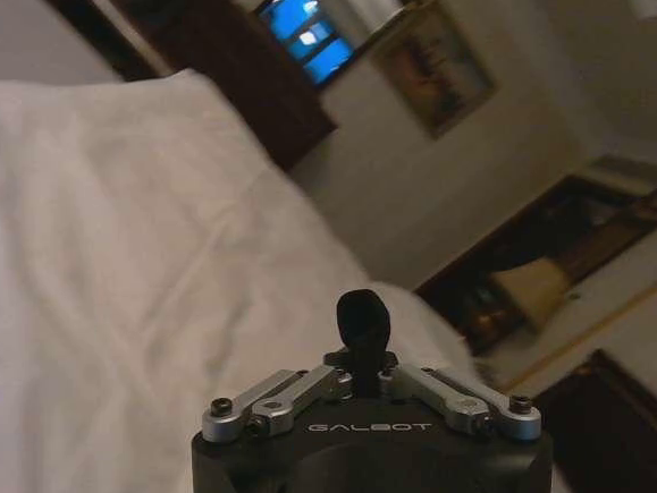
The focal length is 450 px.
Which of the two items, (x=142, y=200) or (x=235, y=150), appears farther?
(x=235, y=150)

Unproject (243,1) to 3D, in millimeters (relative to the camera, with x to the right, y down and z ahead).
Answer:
(-582, -1680, 3093)

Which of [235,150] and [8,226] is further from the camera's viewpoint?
[235,150]

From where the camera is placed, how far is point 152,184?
0.607 metres

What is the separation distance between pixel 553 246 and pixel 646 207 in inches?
27.94

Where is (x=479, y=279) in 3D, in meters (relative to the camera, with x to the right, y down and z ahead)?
(1.215, 0.266, 3.579)

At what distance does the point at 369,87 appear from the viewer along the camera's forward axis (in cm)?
337.0

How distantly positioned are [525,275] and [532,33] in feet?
6.413

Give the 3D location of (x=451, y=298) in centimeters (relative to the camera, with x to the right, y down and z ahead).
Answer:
(100.1, 42.8, 363.2)

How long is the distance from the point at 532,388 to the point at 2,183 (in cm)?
252.1

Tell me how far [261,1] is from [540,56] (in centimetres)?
209.0

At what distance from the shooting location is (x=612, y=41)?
9.087 feet

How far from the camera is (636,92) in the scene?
2930 millimetres

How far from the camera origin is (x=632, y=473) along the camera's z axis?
1685 millimetres

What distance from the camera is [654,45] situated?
2504 mm

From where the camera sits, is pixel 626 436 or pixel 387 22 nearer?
pixel 626 436

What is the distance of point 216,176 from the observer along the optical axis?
2.801ft

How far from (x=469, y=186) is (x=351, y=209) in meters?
0.990

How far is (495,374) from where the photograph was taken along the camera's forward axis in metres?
2.376

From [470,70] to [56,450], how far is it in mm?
3649

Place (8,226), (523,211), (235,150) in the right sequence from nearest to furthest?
(8,226) → (235,150) → (523,211)

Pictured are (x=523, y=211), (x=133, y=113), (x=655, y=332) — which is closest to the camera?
(x=133, y=113)

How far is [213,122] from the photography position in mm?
1158
